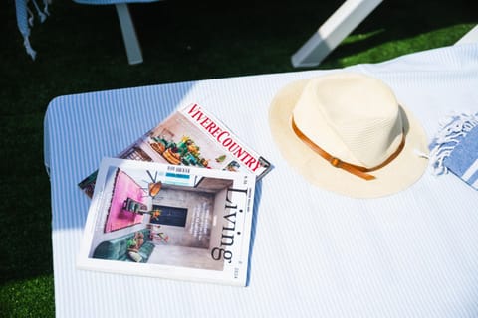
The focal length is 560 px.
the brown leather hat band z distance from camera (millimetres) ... 953
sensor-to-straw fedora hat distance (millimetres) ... 924
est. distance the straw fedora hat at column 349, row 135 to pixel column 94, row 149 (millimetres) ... 422
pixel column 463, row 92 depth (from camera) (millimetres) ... 1082
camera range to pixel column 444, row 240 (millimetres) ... 935
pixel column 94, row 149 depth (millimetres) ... 940
